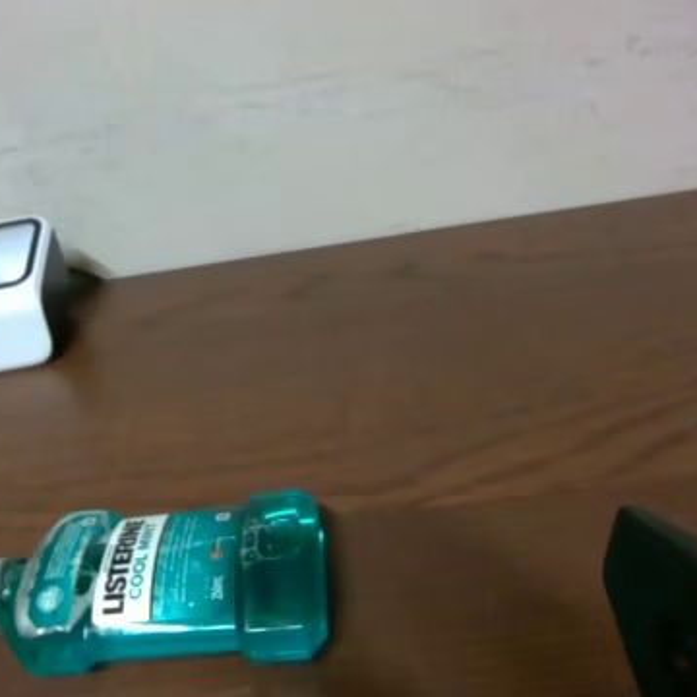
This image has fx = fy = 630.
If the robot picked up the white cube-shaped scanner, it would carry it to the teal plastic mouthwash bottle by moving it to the right in the frame.
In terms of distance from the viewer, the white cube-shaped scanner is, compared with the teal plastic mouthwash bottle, farther.
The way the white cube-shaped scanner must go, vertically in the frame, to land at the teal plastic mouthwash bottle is down.
